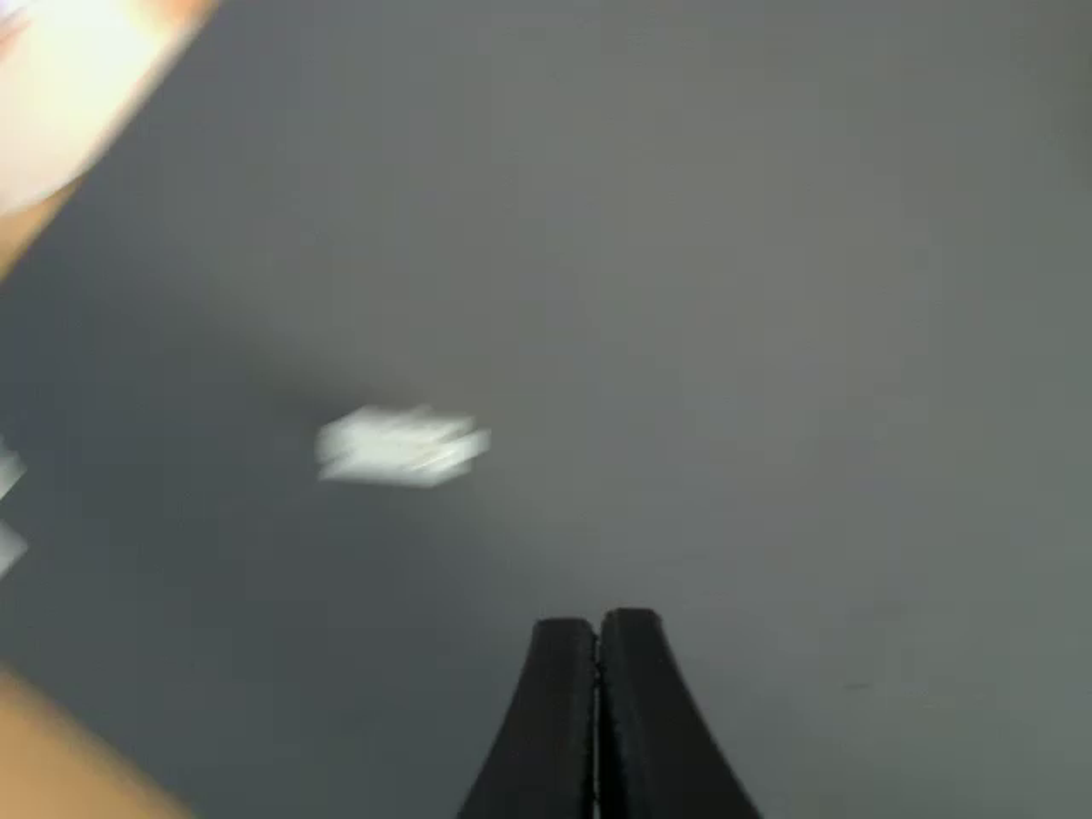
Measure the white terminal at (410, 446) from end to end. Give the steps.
Actual span ≈ 4.1 cm
Opposite edges: (316, 444), (487, 449)
Apparent span = √((487 - 316)² + (449 - 444)²) = 171 px
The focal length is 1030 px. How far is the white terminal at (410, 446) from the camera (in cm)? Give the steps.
Distance from the camera = focal length × actual span / apparent span = 1030 × 4.1 / 171 = 24.7 cm
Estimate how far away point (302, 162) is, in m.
0.241
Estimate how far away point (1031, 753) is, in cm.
25.7
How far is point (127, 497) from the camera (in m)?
0.247
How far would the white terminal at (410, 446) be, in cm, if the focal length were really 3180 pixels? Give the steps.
Distance from the camera = focal length × actual span / apparent span = 3180 × 4.1 / 171 = 76.2 cm
